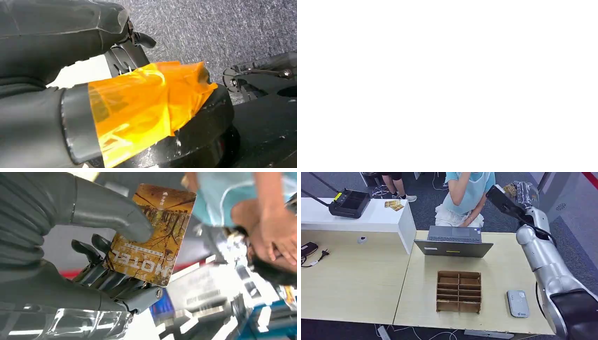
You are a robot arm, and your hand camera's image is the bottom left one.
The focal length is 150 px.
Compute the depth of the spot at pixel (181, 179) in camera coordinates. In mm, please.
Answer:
1794mm
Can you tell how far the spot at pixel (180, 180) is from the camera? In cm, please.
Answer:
180.0cm
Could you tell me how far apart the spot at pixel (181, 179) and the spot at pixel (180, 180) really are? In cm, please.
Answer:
2.2cm
